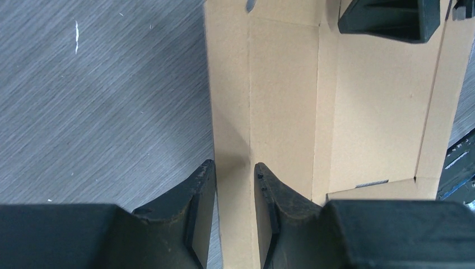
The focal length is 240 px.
**Tell me which way the cardboard at (332, 110) should move sideways to be centred in the frame.**
left

**To get the cardboard at (332, 110) over to the small white scratch at (76, 21), would it have to go right or left in the image?**
left

**Should the small white scratch at (76, 21) go down or up in the frame in order to reach the cardboard at (332, 110)?**
down

